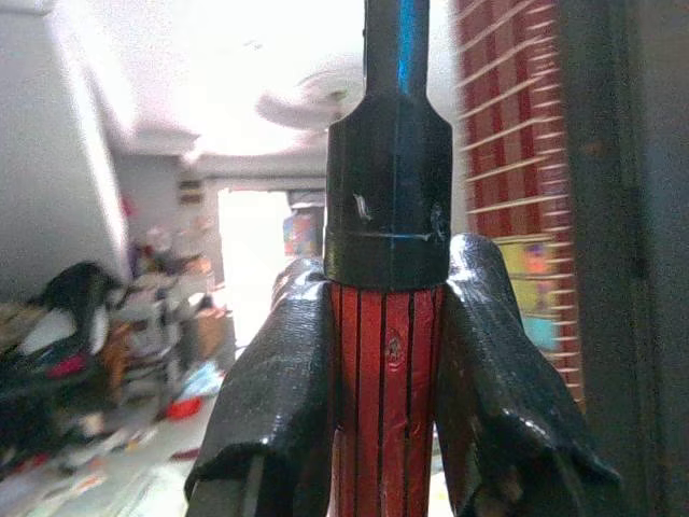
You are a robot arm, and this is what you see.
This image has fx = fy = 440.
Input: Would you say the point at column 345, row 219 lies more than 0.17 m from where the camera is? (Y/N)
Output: N
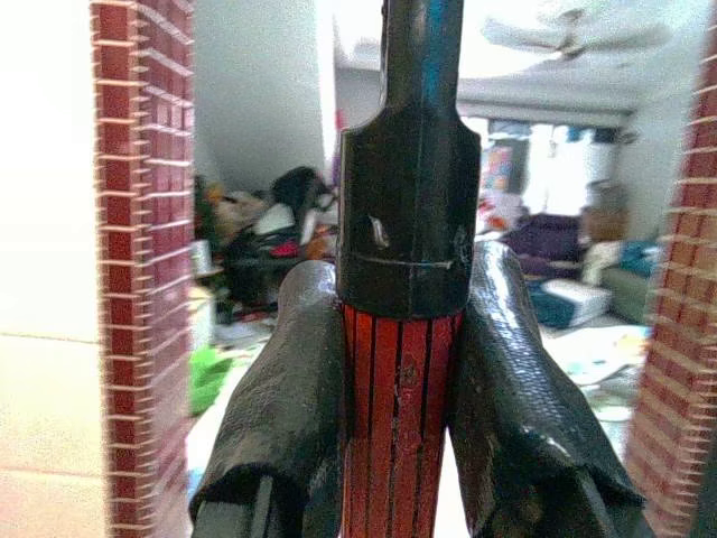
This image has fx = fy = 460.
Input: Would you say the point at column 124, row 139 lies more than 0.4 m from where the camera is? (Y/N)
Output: Y
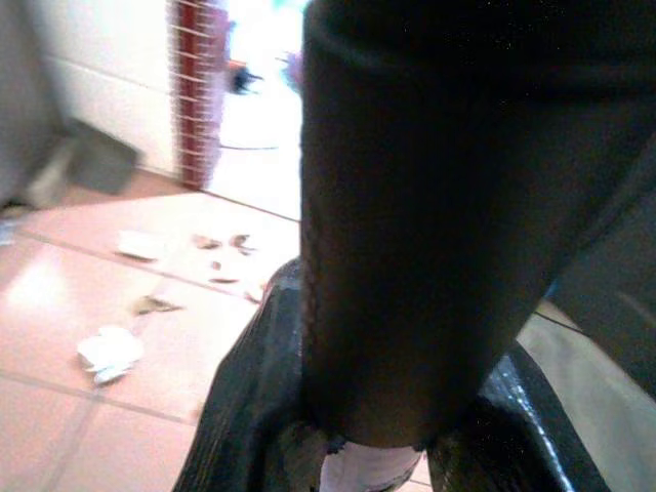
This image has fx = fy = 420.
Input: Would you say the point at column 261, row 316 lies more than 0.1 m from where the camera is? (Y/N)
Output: N
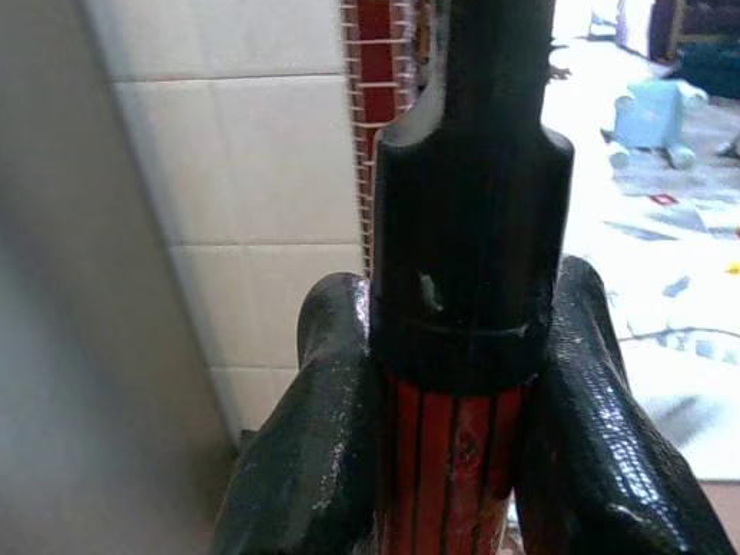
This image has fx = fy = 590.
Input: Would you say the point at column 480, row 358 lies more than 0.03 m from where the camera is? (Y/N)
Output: Y
